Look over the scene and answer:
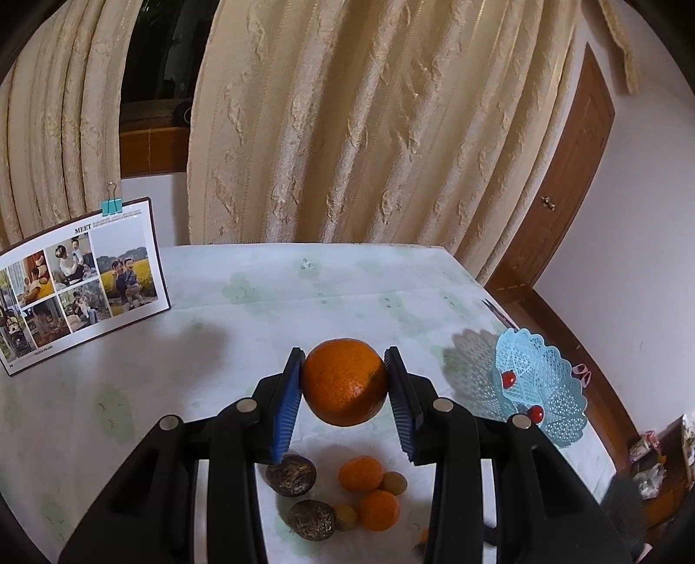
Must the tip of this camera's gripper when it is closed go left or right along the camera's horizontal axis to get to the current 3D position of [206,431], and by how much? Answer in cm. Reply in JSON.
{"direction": "left", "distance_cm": 4.4}

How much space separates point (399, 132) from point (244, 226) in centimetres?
44.4

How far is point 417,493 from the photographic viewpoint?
198mm

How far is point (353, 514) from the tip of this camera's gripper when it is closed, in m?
0.155

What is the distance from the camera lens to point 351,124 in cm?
47.7

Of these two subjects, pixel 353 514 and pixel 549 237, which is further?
pixel 549 237

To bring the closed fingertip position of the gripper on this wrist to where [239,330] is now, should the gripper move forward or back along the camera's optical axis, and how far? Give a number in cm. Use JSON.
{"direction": "forward", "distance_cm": 17.1}

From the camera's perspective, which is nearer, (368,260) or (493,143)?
(368,260)

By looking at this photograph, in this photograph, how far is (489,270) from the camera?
1.053m

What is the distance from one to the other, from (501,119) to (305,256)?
0.767 meters

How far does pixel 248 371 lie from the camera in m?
0.264

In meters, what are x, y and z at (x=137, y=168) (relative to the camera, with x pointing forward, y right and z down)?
(0.439, -0.484, -0.275)

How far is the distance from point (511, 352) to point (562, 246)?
2264 mm

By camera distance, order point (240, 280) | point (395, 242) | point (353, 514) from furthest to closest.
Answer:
point (395, 242)
point (240, 280)
point (353, 514)

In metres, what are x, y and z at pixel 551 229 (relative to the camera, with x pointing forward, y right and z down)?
(1.542, 1.558, -0.428)

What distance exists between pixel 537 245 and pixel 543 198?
1.630 feet

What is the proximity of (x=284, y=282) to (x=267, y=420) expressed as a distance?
12.79 inches

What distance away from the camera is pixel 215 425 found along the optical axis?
65mm

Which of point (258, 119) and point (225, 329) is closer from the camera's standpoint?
point (225, 329)

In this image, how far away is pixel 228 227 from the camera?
1.997ft

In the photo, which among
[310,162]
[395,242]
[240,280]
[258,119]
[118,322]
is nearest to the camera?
[118,322]

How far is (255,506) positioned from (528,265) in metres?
2.259

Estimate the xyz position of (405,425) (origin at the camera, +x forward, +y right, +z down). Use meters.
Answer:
(0.080, 0.020, 0.047)

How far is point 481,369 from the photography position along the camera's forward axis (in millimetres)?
351

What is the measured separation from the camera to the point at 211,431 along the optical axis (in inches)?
2.70

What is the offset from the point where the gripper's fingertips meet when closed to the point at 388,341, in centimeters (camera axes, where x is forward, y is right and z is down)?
(22.3, 6.0, 4.0)

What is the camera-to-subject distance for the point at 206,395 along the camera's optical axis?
22.7 cm
